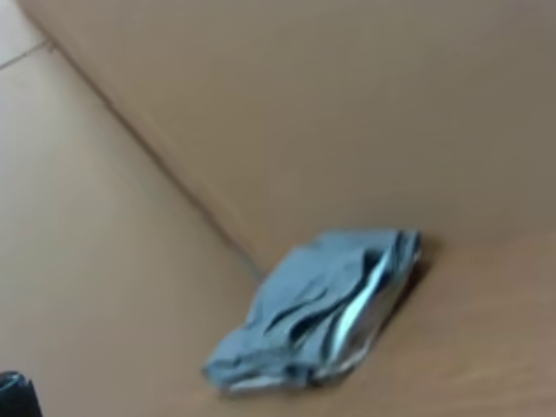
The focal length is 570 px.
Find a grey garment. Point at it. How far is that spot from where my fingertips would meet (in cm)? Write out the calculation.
Where the fingertips would meet: pixel (302, 404), depth ≈ 9.5 cm
Grey garment: pixel (327, 299), depth ≈ 71.3 cm
Ahead = object depth - fingertip depth = 71.3 - 9.5 = 61.8 cm
Right of the fingertips ≈ 2.9 cm
Down from the fingertips ≈ 9.6 cm
Straight-line distance = √(ahead² + right² + down²) = √(61.8² + 2.9² + 9.6²) = 62.6 cm
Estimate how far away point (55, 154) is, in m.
1.06
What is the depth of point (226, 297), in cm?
115.9
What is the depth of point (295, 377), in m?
0.69
